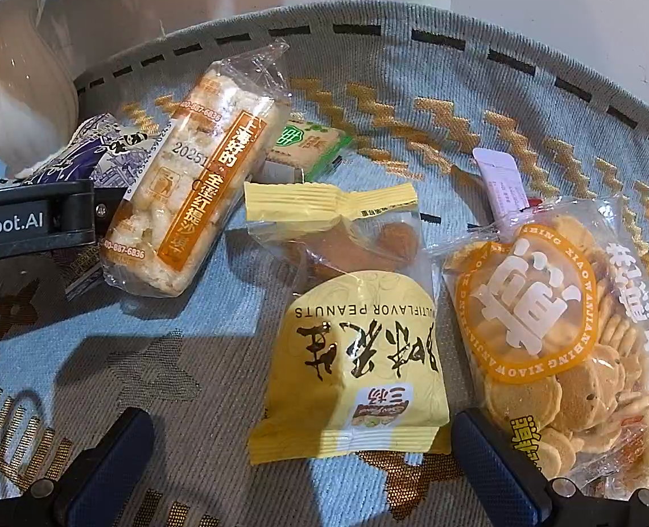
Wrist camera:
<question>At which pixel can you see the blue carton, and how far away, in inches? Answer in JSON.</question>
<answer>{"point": null, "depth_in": null}</answer>
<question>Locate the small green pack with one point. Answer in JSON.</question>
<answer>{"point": [308, 142]}</answer>
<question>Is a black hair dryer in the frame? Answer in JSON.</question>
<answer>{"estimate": false}</answer>
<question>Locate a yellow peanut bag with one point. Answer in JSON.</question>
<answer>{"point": [352, 358]}</answer>
